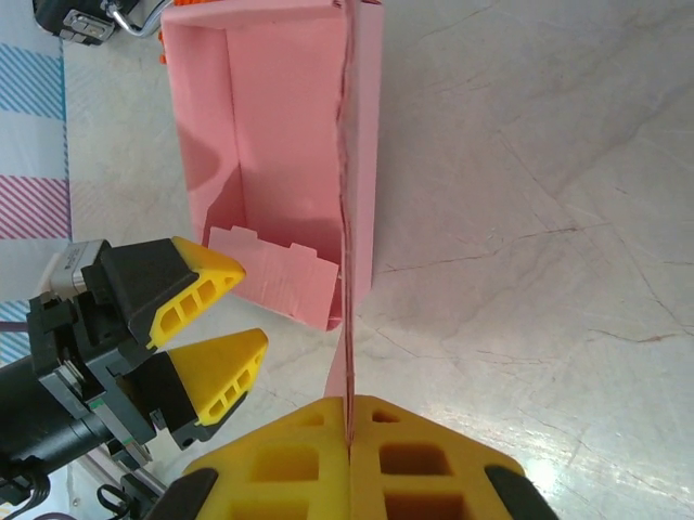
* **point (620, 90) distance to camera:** 172 mm.
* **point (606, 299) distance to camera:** 180 mm.
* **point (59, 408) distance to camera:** 186 mm.
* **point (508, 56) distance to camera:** 199 mm.
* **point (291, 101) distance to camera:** 233 mm.
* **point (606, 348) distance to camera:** 181 mm.
